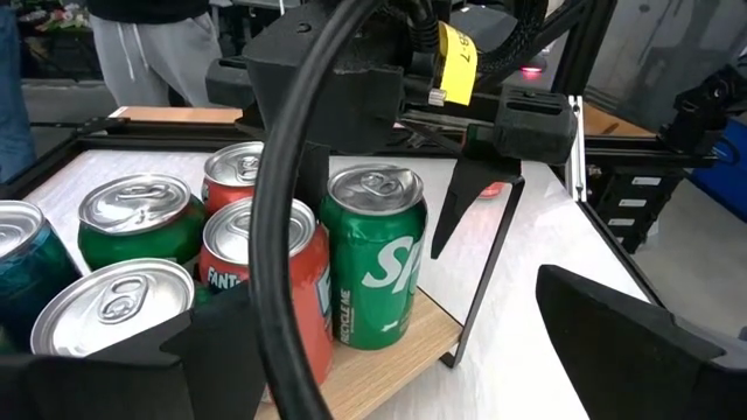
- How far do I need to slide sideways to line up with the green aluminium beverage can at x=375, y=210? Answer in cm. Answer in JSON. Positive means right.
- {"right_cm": -1.1}
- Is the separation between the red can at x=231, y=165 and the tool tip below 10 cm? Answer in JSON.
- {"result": false}
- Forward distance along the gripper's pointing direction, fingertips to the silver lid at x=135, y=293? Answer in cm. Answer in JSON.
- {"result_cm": 3.3}
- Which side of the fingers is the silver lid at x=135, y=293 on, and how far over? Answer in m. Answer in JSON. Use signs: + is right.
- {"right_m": -0.106}
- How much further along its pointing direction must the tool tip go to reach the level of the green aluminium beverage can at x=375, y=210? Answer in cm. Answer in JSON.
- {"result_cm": 9.1}
